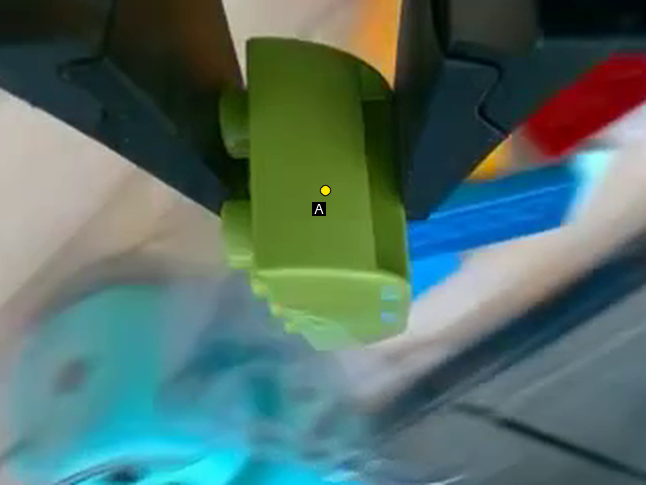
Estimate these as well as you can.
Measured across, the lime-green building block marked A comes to 0.021 metres.
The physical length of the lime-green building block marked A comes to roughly 0.051 metres.
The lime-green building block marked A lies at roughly 0.090 metres from the camera.
